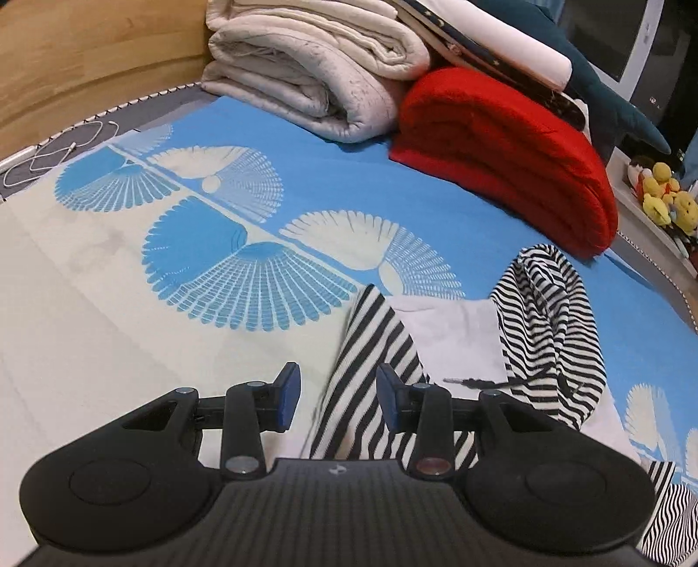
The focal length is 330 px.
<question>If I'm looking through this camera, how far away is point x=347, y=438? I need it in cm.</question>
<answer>23.9</answer>
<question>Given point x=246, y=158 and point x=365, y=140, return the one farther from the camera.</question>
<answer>point x=365, y=140</answer>
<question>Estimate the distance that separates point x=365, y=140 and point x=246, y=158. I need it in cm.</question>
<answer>27.6</answer>
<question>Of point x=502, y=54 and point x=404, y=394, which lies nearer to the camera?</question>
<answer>point x=404, y=394</answer>
